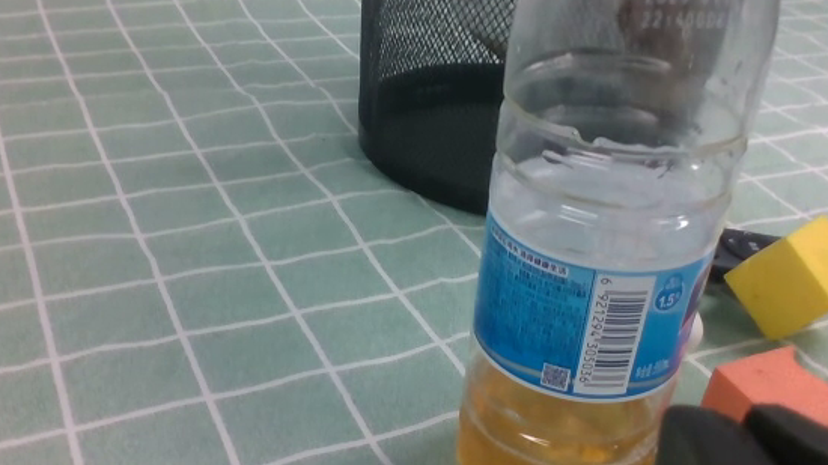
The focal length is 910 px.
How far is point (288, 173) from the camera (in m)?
0.483
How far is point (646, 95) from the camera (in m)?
0.212
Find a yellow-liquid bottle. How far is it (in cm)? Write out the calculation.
Position in the image: (614, 209)
Edges: (490, 185), (719, 236)
Size in pixels = √((719 − 490)² + (236 − 185)²) = 235 px
Actual size ≈ 6.0 cm
Distance from the camera = focal length × actual size ÷ size in pixels = 910 × 6.0 ÷ 235 = 23.2 cm
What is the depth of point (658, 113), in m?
0.212
